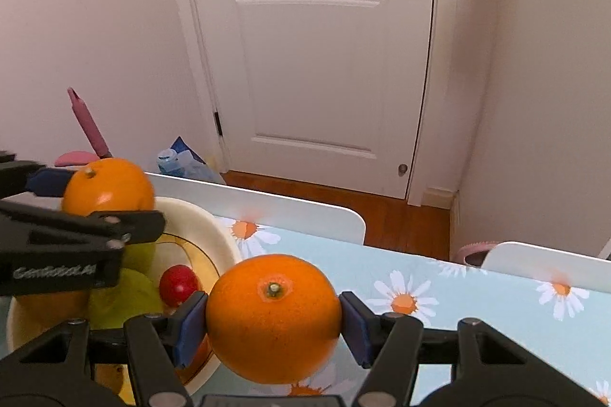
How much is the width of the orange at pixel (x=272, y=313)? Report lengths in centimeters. 5 cm
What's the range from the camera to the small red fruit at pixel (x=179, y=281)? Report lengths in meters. 0.24 m
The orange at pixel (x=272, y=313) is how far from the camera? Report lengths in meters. 0.12 m
